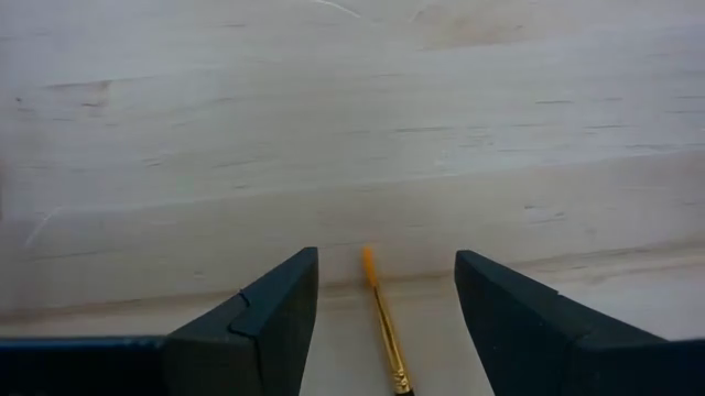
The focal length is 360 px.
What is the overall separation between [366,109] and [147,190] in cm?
7.7

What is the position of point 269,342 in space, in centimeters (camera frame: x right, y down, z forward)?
(-1.6, 2.6, 6.5)

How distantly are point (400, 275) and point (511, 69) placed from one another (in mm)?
80

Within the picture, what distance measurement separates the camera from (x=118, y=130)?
0.12 meters

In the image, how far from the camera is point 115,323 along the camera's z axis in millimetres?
114

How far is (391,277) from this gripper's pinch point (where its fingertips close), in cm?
1.0

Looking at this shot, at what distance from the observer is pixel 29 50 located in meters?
0.12

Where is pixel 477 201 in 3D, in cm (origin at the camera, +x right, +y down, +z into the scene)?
(4.1, 0.0, 11.9)

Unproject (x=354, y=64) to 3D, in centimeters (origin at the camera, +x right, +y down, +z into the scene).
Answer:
(-0.1, -4.6, 12.0)

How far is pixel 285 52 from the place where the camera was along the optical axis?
0.12 meters

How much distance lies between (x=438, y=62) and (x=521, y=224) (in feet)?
0.20

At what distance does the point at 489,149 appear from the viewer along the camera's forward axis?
0.12 meters

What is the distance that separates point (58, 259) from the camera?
0.12m

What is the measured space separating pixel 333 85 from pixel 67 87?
88 mm

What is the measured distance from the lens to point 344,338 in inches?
4.56

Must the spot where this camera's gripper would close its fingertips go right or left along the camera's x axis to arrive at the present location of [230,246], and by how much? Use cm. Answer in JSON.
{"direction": "left", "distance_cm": 5.1}

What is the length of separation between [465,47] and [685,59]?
0.08 m

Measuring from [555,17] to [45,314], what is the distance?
0.20m

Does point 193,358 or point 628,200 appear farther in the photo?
point 628,200

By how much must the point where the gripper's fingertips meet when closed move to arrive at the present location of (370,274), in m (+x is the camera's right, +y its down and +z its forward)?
(-0.005, 0.005, 0.007)

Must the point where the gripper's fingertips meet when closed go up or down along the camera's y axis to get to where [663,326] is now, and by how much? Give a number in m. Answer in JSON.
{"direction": "down", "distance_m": 0.023}

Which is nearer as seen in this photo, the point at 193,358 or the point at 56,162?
the point at 193,358

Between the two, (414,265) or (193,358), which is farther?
(414,265)

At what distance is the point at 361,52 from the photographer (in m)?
0.12

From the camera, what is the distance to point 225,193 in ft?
0.38
